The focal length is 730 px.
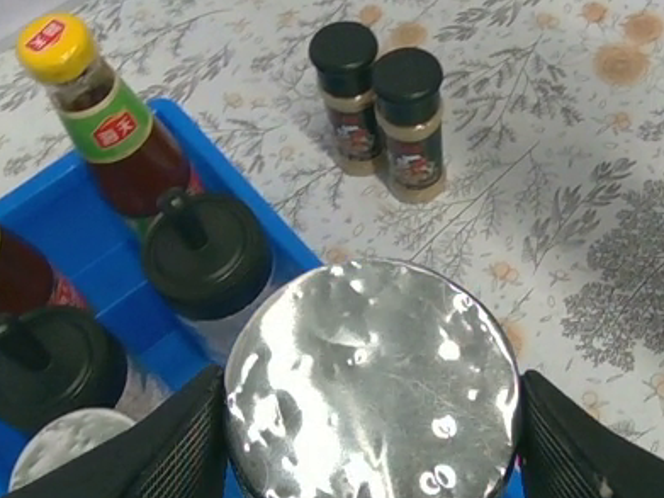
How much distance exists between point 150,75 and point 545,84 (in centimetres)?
30.5

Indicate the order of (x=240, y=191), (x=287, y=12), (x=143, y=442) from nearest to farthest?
(x=143, y=442), (x=240, y=191), (x=287, y=12)

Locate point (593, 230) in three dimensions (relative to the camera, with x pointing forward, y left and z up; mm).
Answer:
(460, -169, 12)

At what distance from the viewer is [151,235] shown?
371 mm

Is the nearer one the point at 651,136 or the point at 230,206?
the point at 230,206

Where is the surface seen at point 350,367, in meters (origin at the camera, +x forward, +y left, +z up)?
(0.136, -0.004, -0.022)

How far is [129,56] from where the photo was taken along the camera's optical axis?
1.990ft

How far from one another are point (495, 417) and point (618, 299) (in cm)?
33.9

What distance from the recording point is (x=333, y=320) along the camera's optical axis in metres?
0.140

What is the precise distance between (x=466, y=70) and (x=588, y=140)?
10.7 cm

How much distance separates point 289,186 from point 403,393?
0.393 m

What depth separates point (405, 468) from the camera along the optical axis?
126 millimetres

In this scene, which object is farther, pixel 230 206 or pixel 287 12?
pixel 287 12

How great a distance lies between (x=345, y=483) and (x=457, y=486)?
0.020m

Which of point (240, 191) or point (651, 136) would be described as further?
point (651, 136)

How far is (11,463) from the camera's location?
379 mm

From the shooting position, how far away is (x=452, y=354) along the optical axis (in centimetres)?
13.5

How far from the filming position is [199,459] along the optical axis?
0.361 feet

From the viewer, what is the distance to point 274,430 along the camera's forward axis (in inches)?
5.15

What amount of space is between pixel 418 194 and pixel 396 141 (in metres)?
0.054

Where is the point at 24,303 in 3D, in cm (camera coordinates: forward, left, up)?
(38.3, 15.5, -2.8)

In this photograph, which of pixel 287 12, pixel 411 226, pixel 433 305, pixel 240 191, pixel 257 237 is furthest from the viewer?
pixel 287 12

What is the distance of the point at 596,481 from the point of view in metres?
0.085
